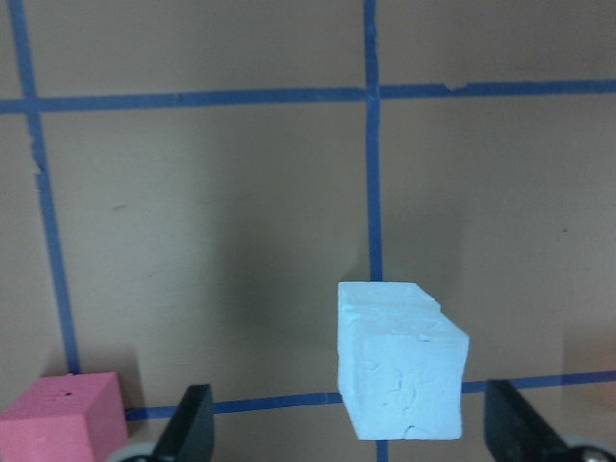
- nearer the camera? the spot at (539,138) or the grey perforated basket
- No grey perforated basket in view, so I can't say.
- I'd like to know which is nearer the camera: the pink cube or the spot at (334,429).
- Pretty sure it's the pink cube.
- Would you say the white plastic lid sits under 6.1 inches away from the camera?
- I can't tell, because I don't see any white plastic lid.
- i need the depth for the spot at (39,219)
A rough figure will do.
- I'd say 13 inches.
